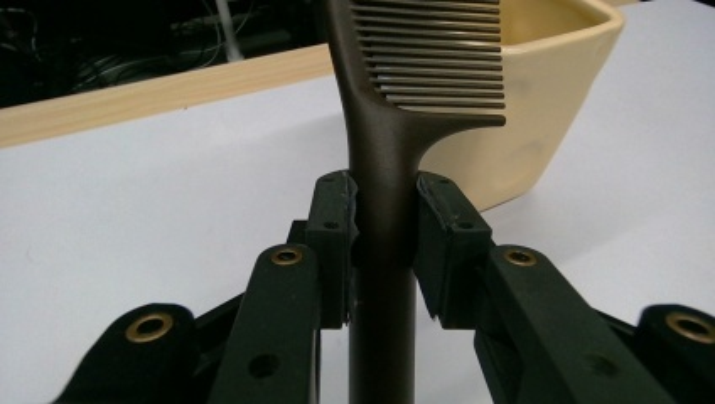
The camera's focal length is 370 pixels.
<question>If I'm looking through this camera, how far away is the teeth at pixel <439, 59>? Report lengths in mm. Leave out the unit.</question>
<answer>104</answer>
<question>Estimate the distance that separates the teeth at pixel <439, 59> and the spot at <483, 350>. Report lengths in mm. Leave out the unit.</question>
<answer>77</answer>
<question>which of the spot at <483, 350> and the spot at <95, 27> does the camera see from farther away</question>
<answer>spot at <95, 27></answer>
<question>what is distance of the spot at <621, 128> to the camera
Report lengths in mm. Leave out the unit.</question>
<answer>283</answer>
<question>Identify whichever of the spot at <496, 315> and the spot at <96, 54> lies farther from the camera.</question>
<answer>spot at <96, 54></answer>
